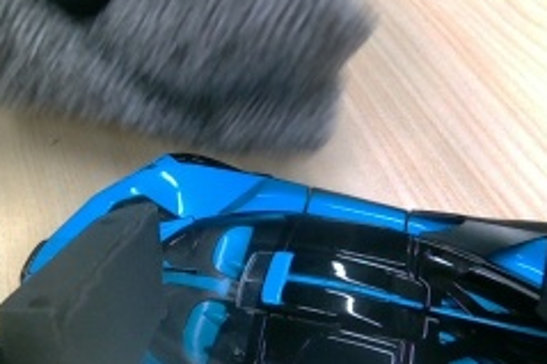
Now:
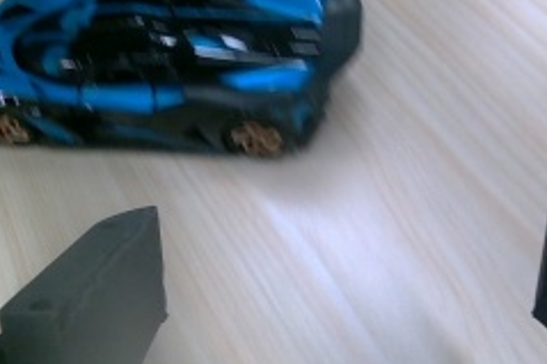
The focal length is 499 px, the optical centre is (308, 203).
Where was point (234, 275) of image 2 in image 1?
out of view
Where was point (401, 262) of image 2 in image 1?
out of view
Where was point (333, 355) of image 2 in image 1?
out of view
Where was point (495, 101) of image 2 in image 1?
out of view
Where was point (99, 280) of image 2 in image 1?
on the gripper
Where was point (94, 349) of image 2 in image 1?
on the gripper
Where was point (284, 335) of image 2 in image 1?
out of view
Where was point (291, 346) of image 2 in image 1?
out of view
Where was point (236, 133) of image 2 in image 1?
out of view
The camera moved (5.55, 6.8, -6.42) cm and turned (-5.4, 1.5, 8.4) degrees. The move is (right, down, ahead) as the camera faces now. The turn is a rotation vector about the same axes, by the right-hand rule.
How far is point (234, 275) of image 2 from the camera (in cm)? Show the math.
Same point in image 1: out of view, so can't triangulate
Depth ≈ 15.3 cm
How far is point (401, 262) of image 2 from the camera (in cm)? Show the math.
Same point in image 1: out of view, so can't triangulate
Depth ≈ 15.3 cm
